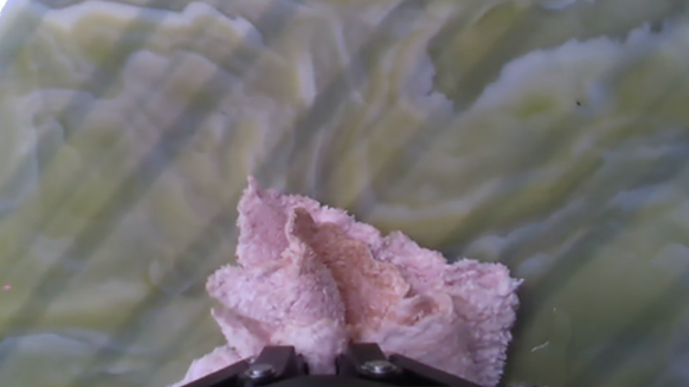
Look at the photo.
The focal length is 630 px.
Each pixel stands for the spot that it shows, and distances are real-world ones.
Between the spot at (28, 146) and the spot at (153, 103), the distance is 5.9 cm.
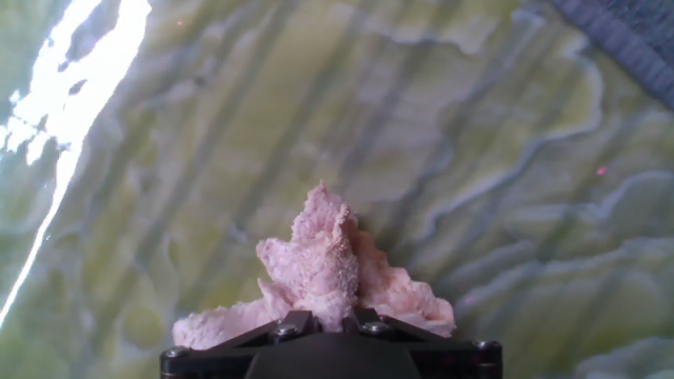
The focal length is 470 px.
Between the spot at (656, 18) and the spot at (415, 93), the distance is 11.3 cm.
